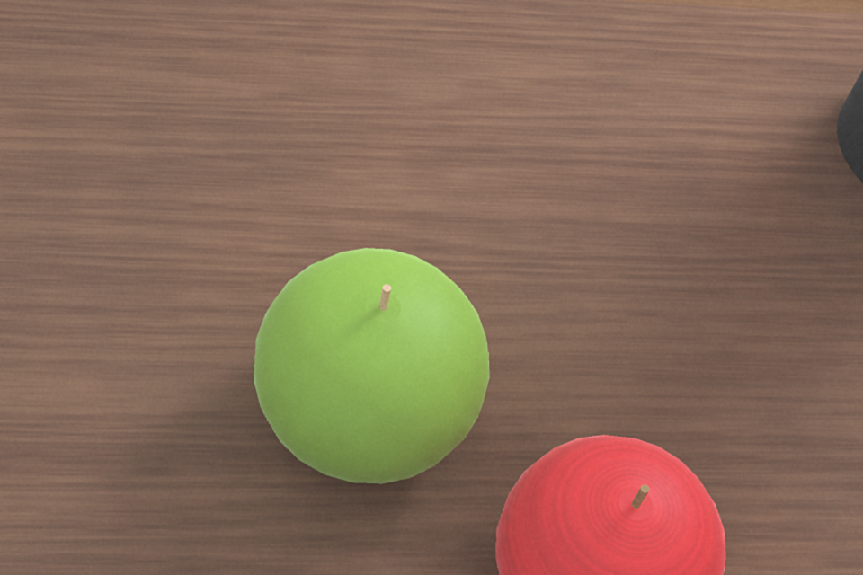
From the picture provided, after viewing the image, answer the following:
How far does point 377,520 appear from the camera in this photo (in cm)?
45.7

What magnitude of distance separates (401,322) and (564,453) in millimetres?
61

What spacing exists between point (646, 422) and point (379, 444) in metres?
0.114

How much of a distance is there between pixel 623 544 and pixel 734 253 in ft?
0.570

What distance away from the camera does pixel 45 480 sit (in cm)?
44.9

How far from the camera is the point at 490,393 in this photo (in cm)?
48.8

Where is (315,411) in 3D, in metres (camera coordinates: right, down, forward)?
(-0.034, 0.036, 0.418)

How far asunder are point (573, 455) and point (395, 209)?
14.5 cm

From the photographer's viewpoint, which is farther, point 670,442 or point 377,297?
point 670,442

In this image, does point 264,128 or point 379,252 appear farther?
point 264,128

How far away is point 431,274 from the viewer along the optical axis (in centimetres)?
43.7

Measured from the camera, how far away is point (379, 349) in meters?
0.415

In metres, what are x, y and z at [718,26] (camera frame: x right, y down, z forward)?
(0.121, -0.110, 0.602)

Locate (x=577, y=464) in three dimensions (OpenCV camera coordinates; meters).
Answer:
(0.042, 0.051, 0.412)

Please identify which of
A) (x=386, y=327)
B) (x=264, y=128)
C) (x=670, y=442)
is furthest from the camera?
(x=264, y=128)

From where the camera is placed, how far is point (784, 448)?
492 mm

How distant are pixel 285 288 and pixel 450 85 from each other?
0.155m

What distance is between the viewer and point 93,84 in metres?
0.540

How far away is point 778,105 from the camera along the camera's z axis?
0.581 metres

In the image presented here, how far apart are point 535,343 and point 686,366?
0.178 feet

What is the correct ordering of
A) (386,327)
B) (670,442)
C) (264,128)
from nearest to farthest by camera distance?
(386,327)
(670,442)
(264,128)

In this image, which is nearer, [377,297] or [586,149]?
[377,297]

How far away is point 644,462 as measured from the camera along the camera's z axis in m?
0.412
